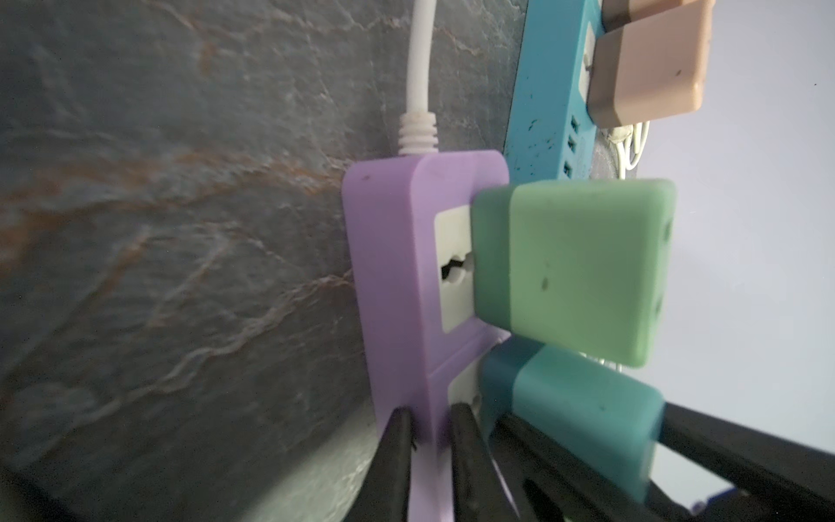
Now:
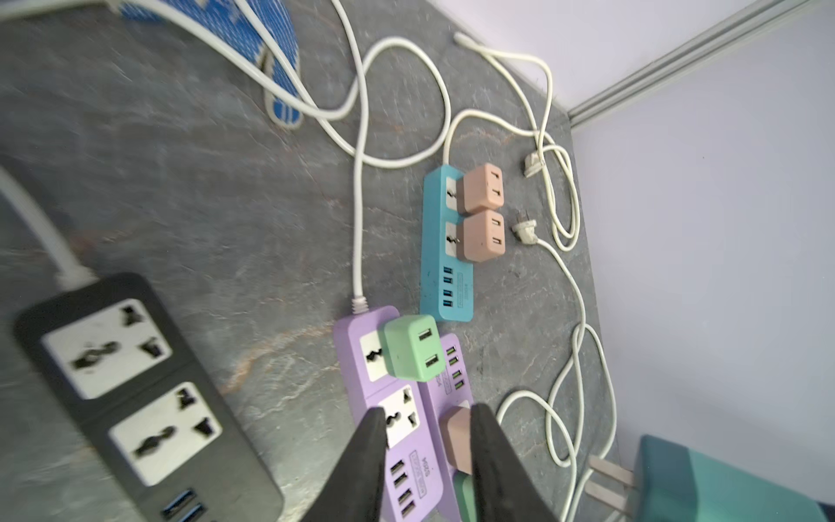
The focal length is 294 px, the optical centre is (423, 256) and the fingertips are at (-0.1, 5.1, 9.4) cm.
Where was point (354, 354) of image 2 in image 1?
[417, 257]
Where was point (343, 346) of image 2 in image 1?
[380, 231]
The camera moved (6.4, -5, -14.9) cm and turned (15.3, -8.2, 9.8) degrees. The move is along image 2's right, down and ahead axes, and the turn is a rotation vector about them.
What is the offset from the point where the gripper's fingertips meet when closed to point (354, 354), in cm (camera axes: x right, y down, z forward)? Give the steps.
Match in image 1: (417, 257)
Lens distortion: small
Without the rotation = (417, 257) rotated by (-15.3, 8.2, -9.8) degrees = (467, 335)
Disparity in x = 467 - 354 = 113 px
Pixels from centre = 467 - 423 = 44 px
Depth = (focal length * move right - pixels from centre * move ahead) / disparity = (294 * 6.4 - 44 * (-14.9)) / 113 = (1881.6 - (-655.6)) / 113 = 2537.2 / 113 = 22.5 cm
Right of the camera ~ -5.3 cm
Down from the camera ~ 7.0 cm
Offset = (right, down, depth) - fingertips = (-5.3, 7.0, 22.5) - (-0.1, 5.1, 9.4) = (-5.2, 1.9, 13.1) cm
Between the fingers? no
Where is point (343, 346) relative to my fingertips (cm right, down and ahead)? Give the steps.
Match in image 1: (380, 231)
Lens distortion: small
Without the rotation = (380, 231) rotated by (-15.3, 8.2, -9.8) degrees = (425, 314)
Disparity in x = 425 - 343 = 82 px
Pixels from centre = 425 - 423 = 2 px
Depth = (focal length * move right - pixels from centre * move ahead) / disparity = (294 * 6.4 - 2 * (-14.9)) / 82 = (1881.6 - (-29.8)) / 82 = 1911.4 / 82 = 23.3 cm
Right of the camera ~ -6.3 cm
Down from the camera ~ 6.7 cm
Offset = (right, down, depth) - fingertips = (-6.3, 6.7, 23.3) - (-0.1, 5.1, 9.4) = (-6.2, 1.6, 13.9) cm
Between the fingers? no
